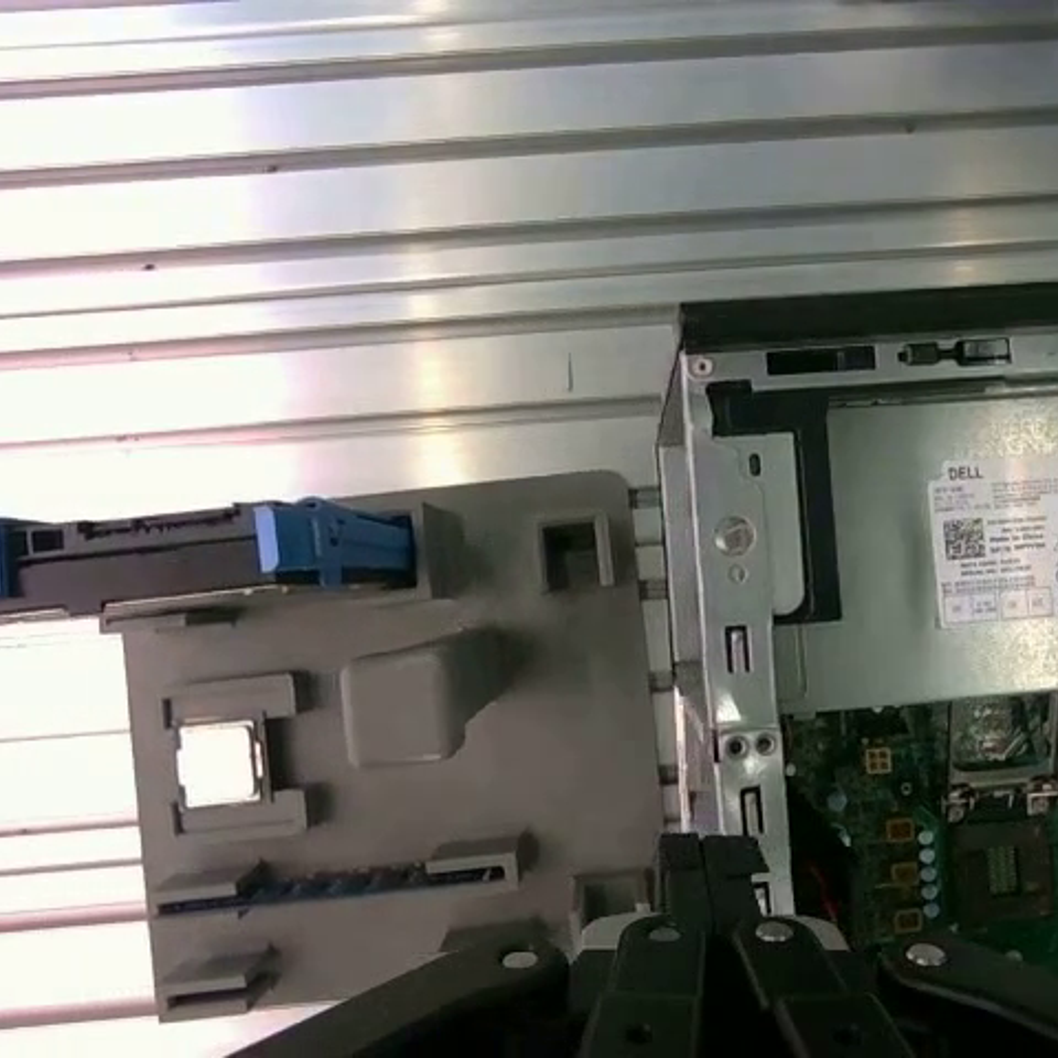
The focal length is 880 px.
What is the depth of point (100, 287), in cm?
38.0
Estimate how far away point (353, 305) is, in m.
0.381
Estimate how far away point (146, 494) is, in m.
0.375
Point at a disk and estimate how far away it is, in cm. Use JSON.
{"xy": [148, 541], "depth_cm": 22.2}
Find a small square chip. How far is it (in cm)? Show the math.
Pixel: (219, 763)
Edges: (176, 768), (260, 761)
Size in pixels = sqrt((260 - 176)^2 + (768 - 761)^2) = 84 px
Physical size ≈ 3.4 cm
Depth = focal length * physical size / size in pixels = 880 * 3.4 / 84 = 35.6 cm
